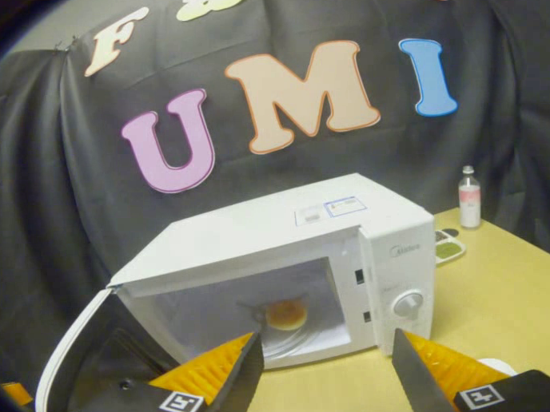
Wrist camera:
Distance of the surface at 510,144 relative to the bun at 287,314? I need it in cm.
approx. 93.1 centimetres

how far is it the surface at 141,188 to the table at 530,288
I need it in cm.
approx. 96.8 centimetres

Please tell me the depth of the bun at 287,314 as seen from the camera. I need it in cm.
approx. 41.3 centimetres

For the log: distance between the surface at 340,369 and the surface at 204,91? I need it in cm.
approx. 75.0 centimetres

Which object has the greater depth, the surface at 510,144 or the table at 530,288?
the surface at 510,144

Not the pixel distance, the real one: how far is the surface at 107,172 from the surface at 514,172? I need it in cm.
approx. 134.4 centimetres

